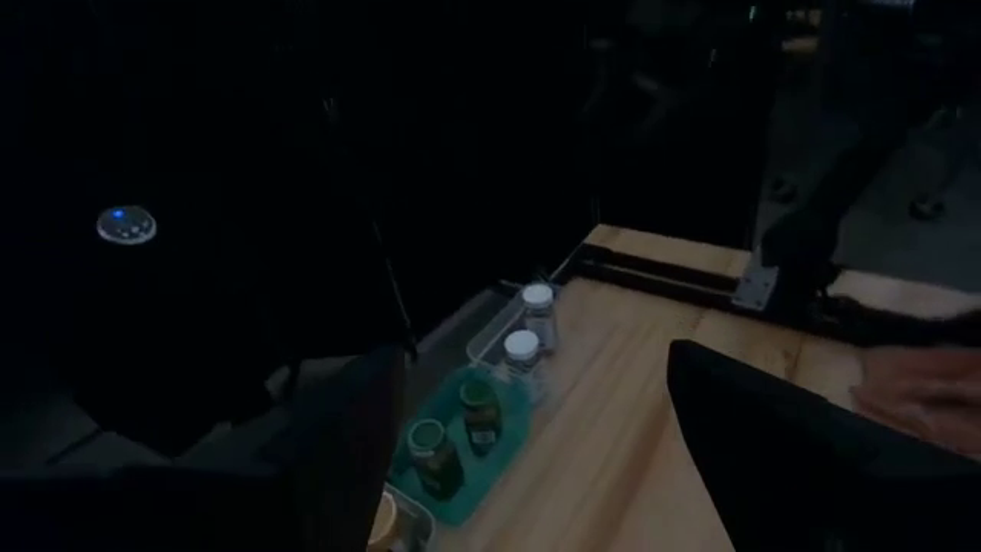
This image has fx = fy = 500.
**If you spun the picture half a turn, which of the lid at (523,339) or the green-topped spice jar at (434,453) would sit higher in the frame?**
the green-topped spice jar

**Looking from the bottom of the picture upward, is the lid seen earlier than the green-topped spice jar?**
no

